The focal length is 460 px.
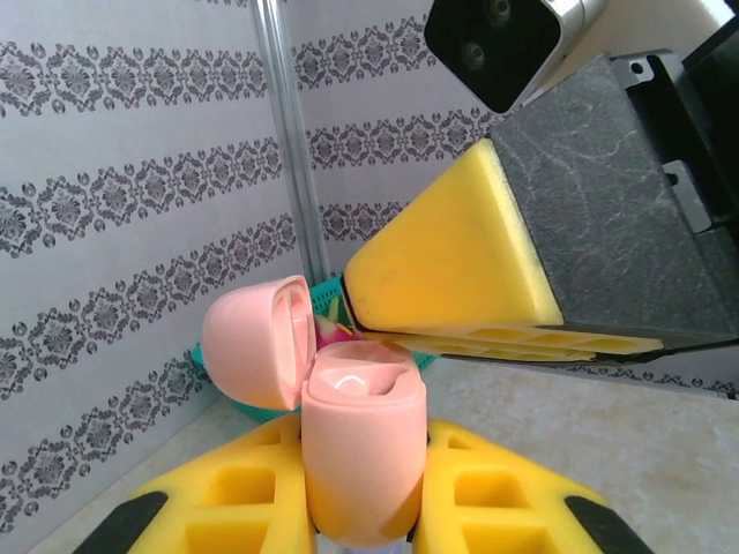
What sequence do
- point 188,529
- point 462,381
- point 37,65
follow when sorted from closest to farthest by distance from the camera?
1. point 188,529
2. point 37,65
3. point 462,381

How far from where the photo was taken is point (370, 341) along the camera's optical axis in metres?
0.10

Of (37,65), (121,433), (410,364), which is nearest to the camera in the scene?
(410,364)

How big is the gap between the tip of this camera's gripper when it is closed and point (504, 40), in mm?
121

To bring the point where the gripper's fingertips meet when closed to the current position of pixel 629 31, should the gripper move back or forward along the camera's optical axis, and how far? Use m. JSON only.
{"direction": "forward", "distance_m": 0.027}

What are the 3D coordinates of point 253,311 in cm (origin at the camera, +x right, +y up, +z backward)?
(-1.7, -0.5, -7.3)

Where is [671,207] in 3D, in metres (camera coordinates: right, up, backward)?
(0.054, 0.013, -0.079)

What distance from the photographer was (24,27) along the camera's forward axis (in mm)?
464

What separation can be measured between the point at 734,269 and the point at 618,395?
58.8 centimetres

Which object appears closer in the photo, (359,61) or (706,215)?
(706,215)

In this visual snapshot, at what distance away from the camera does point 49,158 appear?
489 mm

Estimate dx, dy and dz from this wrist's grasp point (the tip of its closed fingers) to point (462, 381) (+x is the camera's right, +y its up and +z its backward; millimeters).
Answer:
(147, -113, -572)

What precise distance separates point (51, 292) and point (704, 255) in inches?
22.90

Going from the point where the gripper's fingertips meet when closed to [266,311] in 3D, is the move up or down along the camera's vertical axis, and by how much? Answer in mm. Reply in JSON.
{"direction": "up", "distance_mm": 29}

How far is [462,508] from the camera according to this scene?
0.06 metres

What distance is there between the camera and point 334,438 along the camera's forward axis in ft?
0.22

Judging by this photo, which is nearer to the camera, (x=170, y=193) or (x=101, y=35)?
(x=101, y=35)

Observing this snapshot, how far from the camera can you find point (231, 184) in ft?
2.35

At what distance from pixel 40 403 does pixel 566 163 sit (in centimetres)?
58.8

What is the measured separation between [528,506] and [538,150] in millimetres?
57

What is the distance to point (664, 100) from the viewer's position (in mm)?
95

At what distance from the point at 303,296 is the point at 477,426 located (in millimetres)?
533

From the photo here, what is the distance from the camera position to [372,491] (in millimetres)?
67

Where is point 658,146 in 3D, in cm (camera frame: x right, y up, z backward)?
(5.9, 2.7, -9.0)

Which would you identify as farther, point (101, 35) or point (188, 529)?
point (101, 35)

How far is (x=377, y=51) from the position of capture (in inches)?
27.02

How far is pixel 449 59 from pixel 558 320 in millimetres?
115
